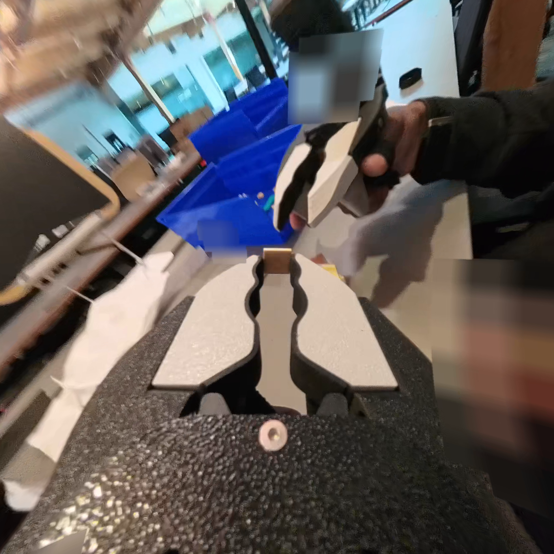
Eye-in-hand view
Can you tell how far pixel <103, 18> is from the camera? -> Roughly 4.65 meters.
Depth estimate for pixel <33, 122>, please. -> The camera is 4.42 meters from pixel <33, 122>.
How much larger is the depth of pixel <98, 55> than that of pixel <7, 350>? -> by 3.68 meters
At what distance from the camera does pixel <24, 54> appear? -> 4.00 meters.
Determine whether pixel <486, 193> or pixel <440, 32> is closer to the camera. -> Pixel <486, 193>.
